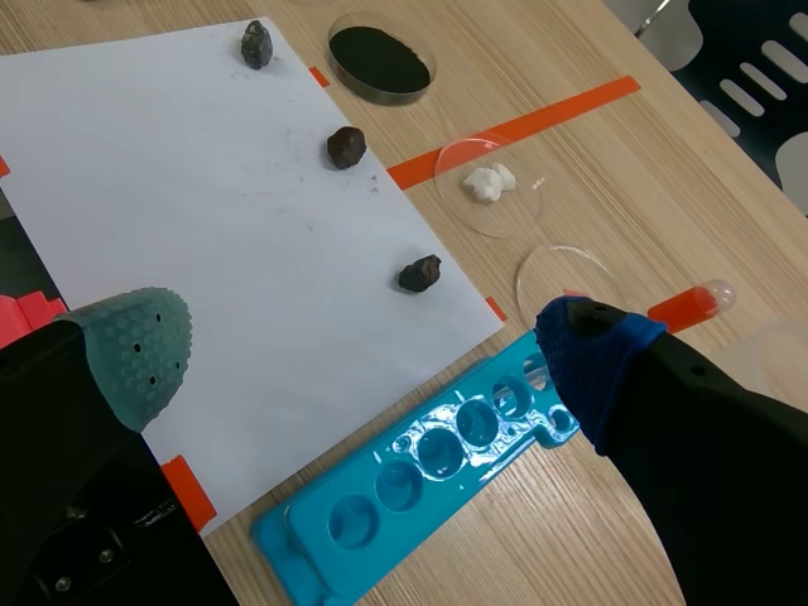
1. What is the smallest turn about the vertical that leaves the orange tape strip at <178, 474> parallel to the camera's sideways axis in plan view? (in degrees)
53
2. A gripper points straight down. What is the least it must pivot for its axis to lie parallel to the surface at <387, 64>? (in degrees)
88
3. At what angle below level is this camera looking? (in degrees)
60
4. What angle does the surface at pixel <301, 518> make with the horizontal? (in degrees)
6
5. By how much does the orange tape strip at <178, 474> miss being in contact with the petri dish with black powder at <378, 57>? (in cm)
27.3
